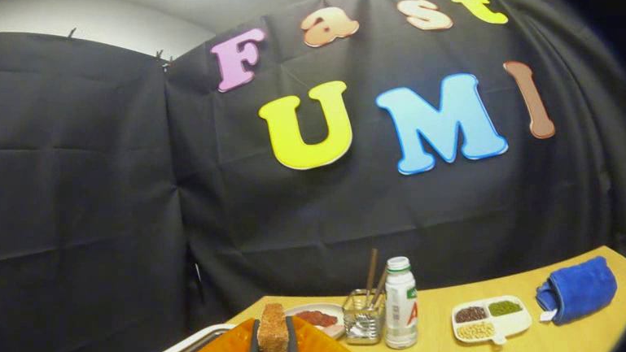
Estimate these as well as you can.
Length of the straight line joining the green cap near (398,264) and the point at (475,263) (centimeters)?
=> ~44.7 cm
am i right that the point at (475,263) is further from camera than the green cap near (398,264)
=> Yes
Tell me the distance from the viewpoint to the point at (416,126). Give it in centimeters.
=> ~76.8 cm
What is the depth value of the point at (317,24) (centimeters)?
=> ~93.7 cm
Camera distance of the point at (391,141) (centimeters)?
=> ~79.4 cm
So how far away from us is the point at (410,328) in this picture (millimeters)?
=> ~375 mm
